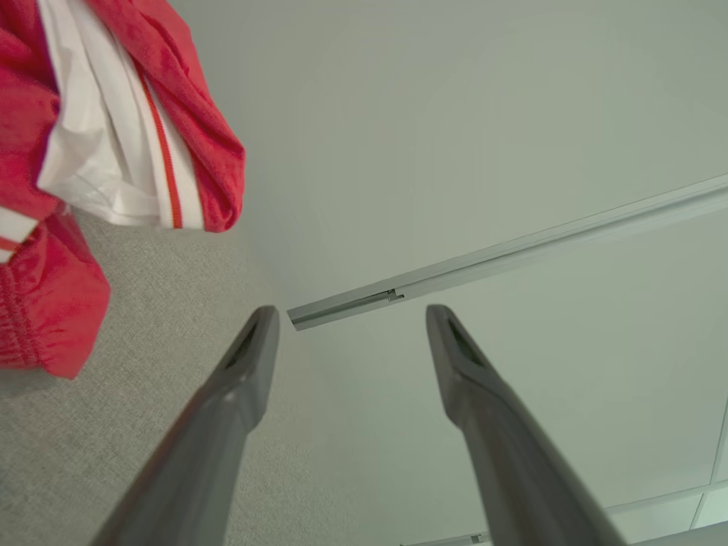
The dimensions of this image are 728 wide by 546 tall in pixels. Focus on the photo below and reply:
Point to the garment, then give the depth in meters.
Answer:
(26, 114), 0.108 meters

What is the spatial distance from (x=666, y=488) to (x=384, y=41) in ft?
5.023

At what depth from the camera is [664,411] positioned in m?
0.999

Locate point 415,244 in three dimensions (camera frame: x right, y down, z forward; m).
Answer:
(0.105, -0.057, 0.769)

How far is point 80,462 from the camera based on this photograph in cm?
15.5

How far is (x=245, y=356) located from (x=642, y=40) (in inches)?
32.42

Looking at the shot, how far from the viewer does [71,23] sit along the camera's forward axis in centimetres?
12.0

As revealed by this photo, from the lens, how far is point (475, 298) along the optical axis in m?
0.837

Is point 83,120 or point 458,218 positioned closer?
point 83,120

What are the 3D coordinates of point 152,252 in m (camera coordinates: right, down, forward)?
(-0.144, -0.014, 0.251)

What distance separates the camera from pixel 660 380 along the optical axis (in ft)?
3.126

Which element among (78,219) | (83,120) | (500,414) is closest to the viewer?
(500,414)

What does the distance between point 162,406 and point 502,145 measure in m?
0.678

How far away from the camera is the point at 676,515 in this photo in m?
1.207

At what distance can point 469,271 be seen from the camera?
0.808 metres

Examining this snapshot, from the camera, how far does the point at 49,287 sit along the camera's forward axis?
0.129 m

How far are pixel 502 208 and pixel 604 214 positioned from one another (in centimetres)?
21.4

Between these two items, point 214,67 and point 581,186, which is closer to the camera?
point 214,67
